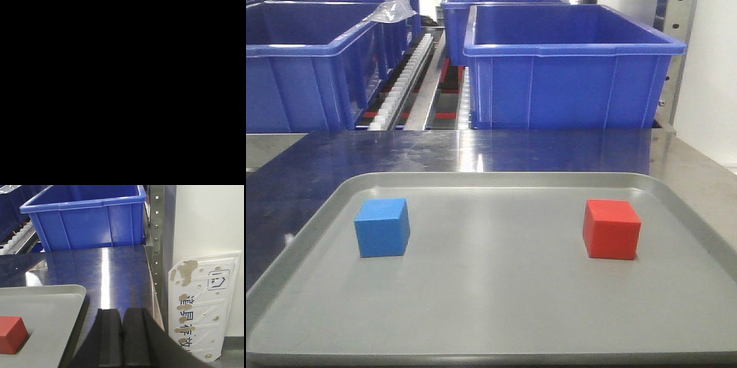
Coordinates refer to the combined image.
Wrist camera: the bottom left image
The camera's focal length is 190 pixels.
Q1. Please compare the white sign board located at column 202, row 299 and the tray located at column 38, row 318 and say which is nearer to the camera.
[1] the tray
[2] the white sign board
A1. [1]

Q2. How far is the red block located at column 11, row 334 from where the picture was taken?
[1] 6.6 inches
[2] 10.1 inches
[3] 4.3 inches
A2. [2]

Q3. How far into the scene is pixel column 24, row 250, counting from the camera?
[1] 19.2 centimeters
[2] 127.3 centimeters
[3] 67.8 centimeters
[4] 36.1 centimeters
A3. [3]

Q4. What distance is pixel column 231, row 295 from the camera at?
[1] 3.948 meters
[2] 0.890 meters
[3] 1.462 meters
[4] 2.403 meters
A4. [2]

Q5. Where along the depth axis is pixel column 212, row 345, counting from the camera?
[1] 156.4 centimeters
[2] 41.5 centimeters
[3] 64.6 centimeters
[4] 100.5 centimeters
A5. [4]

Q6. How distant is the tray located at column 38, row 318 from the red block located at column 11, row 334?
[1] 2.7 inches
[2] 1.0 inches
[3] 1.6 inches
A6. [1]

